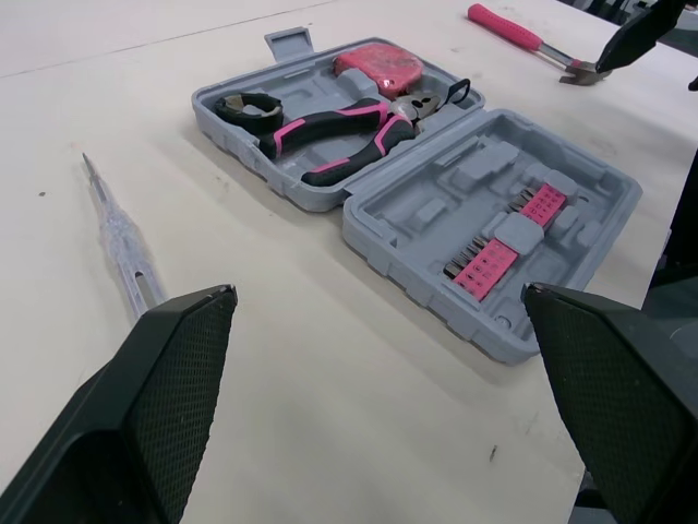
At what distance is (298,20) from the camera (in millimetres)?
422

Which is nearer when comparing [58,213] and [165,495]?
[165,495]

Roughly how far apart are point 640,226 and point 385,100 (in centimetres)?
20.2

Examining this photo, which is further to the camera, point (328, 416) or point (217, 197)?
point (217, 197)

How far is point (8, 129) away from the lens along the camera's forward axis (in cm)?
24.2

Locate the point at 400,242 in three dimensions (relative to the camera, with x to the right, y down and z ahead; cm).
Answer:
(2.7, -1.2, 22.4)

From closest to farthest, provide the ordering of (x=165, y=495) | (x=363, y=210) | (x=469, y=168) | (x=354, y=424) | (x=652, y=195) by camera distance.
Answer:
(x=165, y=495) → (x=354, y=424) → (x=363, y=210) → (x=469, y=168) → (x=652, y=195)

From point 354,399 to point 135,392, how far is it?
0.407 ft

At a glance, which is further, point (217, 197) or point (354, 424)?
point (217, 197)

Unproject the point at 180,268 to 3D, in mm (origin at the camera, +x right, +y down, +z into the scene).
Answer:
(-80, 1, 201)

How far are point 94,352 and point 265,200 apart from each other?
11.4 cm

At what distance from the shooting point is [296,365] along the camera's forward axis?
17.9 cm

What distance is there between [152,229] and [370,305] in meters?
0.12

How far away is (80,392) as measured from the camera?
0.06 meters

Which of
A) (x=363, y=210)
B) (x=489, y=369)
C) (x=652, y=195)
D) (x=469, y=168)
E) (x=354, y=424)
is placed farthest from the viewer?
(x=652, y=195)

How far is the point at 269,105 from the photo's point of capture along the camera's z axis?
10.78 inches

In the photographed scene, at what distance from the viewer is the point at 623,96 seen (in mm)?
455

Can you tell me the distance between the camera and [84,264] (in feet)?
0.64

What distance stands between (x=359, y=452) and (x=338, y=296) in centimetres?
7.1

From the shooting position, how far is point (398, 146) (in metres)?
0.27

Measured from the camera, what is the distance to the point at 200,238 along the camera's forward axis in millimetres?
213

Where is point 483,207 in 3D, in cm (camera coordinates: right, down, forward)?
(8.2, -3.5, 25.8)

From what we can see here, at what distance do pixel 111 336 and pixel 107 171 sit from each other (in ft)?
0.35
